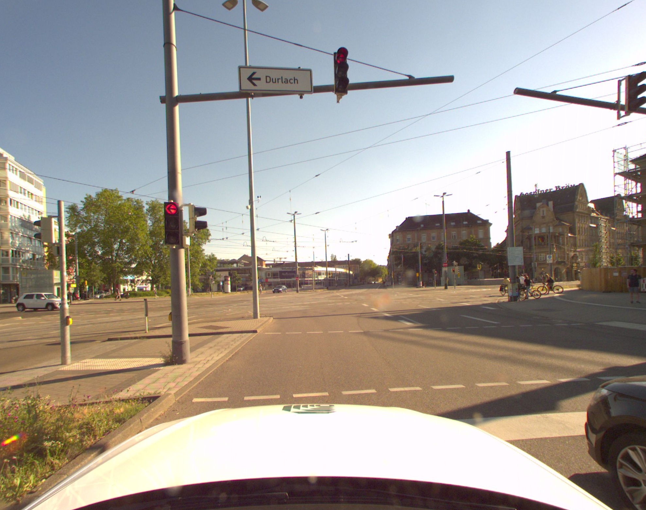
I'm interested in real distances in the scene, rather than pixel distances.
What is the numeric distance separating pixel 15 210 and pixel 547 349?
232 feet

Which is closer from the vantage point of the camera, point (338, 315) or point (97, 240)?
point (338, 315)

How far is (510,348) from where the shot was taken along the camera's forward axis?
7.48 meters

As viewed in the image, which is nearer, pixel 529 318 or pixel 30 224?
pixel 529 318

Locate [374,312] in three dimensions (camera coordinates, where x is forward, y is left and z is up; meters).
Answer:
(17.21, -2.73, -3.07)

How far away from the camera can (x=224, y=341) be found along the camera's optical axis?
851 centimetres

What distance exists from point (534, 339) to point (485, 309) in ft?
31.9

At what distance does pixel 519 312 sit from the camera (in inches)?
645

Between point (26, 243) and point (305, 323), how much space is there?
64541mm

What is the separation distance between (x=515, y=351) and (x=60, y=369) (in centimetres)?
963

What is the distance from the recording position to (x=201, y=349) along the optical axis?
748 cm

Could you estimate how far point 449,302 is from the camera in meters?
23.4

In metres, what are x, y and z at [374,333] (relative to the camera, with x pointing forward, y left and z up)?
(9.97, -1.60, -2.47)

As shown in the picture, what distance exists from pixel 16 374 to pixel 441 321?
1297cm

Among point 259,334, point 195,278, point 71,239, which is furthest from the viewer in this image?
point 195,278

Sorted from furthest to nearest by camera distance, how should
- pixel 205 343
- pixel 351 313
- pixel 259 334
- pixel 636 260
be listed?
pixel 636 260, pixel 351 313, pixel 259 334, pixel 205 343

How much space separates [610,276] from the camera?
88.8 feet

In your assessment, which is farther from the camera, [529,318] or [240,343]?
[529,318]

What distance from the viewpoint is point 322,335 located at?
31.2 feet

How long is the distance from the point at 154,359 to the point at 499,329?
1029 cm

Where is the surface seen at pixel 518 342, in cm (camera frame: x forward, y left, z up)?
(836, -501, -224)

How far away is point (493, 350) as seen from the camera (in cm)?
719

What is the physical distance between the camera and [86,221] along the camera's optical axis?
196ft
